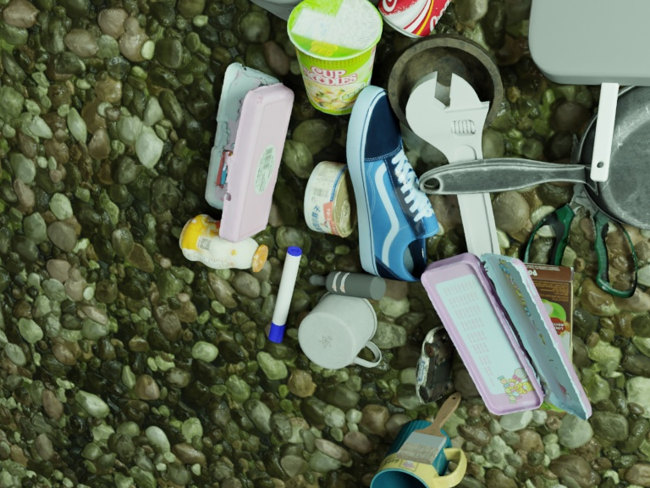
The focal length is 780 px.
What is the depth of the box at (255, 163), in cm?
94.7
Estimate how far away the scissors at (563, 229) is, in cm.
86.3
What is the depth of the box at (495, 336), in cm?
87.6
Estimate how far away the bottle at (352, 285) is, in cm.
97.6
